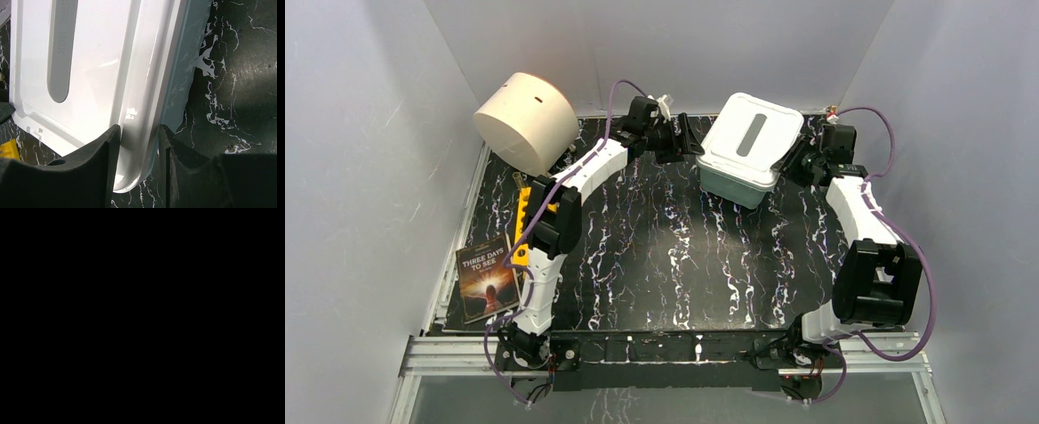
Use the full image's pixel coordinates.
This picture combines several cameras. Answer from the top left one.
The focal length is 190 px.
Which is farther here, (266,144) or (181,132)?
(181,132)

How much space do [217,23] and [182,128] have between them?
0.158 metres

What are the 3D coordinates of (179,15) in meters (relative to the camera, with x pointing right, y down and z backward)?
(0.028, -0.060, -0.126)

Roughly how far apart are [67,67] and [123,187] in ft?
0.449

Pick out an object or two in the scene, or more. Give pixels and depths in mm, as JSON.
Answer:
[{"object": "white lid", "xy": [95, 65], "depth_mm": 175}]

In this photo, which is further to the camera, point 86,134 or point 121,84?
point 86,134

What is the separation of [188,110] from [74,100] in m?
0.167

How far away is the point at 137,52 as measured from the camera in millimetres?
138

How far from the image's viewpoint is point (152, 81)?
0.441 feet

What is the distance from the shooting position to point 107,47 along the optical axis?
0.164m

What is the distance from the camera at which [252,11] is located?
0.223 meters

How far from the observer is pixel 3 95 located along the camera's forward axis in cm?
31.0

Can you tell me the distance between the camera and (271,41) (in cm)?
21.6

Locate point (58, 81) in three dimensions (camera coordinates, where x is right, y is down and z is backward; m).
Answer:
(-0.087, -0.024, -0.210)

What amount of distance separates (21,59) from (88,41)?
0.367 feet

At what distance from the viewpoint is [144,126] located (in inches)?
5.55

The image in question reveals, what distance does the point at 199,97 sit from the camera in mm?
271
